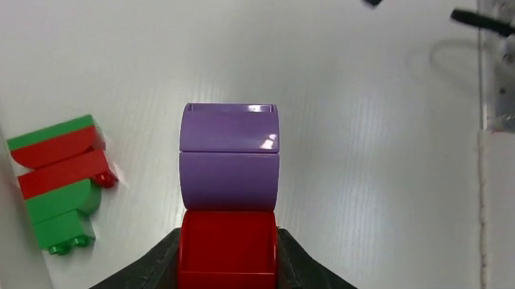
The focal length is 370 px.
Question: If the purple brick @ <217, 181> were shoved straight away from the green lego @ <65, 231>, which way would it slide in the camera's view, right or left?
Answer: right

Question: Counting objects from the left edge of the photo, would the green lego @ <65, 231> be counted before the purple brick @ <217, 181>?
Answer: yes

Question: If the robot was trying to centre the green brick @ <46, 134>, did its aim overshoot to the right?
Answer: yes

